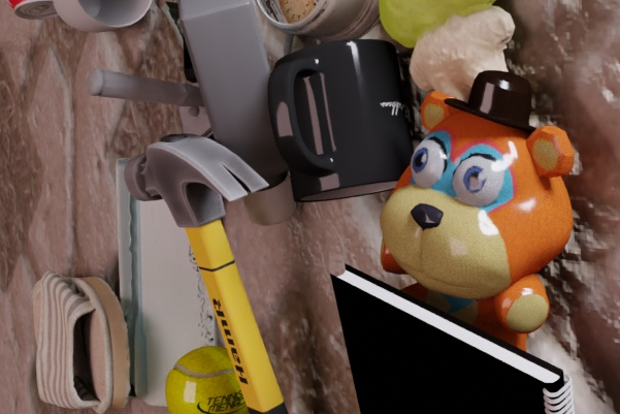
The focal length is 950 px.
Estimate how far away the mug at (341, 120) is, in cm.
57.5
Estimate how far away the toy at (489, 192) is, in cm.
51.6
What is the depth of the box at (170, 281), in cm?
78.3
